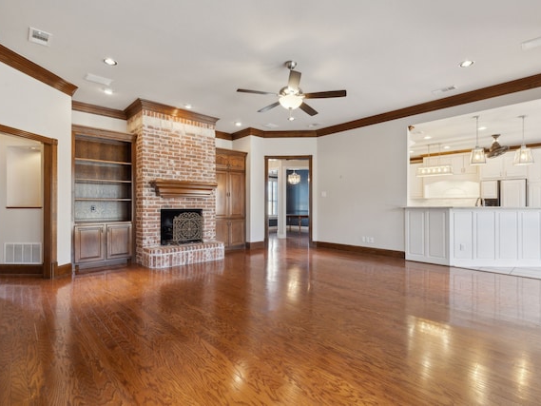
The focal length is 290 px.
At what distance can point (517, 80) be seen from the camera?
4.40 meters

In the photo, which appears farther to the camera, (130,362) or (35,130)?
(35,130)

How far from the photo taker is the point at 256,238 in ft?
24.6

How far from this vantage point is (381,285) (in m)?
3.97

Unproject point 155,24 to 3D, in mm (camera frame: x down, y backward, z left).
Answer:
(-1901, -3148, 1219)

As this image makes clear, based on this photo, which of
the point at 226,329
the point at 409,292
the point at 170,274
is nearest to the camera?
the point at 226,329

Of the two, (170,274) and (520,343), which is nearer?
(520,343)

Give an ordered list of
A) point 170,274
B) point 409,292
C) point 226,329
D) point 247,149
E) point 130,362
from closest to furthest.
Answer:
point 130,362 → point 226,329 → point 409,292 → point 170,274 → point 247,149

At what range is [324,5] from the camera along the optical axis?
282 centimetres

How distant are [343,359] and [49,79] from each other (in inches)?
207

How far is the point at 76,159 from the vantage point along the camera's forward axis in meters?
5.06

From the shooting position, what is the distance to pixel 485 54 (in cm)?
369

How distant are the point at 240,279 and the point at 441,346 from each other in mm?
2766

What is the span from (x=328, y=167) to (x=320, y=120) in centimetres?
126

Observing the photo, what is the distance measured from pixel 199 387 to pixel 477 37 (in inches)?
174

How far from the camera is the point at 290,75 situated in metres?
3.77

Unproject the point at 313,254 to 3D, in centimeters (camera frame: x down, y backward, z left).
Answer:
(115, -654, -97)

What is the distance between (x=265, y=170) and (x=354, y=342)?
578 cm

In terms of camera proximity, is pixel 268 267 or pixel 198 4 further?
pixel 268 267

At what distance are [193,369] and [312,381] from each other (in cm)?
79

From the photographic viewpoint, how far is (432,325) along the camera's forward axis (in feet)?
8.61

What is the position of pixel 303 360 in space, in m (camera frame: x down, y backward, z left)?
(1.11, -2.06, -0.24)

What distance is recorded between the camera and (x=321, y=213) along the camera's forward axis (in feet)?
24.7
